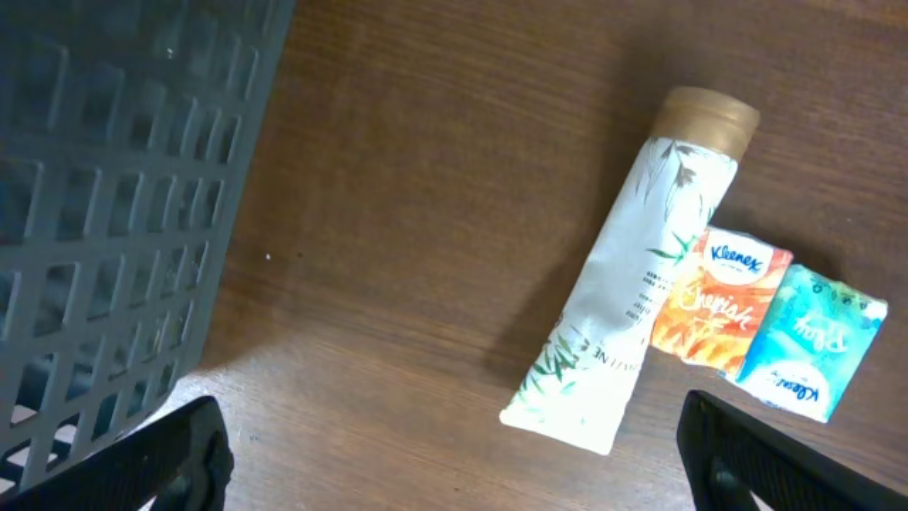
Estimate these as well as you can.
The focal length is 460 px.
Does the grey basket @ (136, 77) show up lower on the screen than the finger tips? No.
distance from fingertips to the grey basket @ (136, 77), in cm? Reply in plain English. roughly 17.5 centimetres
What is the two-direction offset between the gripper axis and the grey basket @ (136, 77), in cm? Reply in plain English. The in-plane displacement from the gripper axis to the grey basket @ (136, 77) amounts to 12.0 centimetres to the left and 5.7 centimetres up.
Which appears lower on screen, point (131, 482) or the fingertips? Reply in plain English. Point (131, 482) is lower in the image.
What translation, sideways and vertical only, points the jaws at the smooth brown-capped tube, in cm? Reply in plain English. Approximately 12.7 centimetres to the right and 3.3 centimetres up.
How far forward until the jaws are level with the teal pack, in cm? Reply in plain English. Around 13.5 centimetres forward.
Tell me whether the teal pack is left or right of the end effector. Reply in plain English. Should be right.
